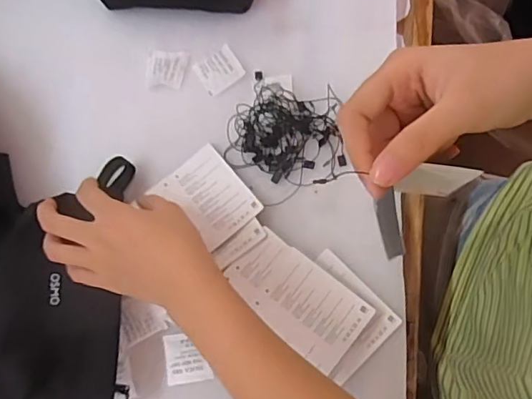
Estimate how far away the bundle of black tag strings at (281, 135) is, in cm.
47.3
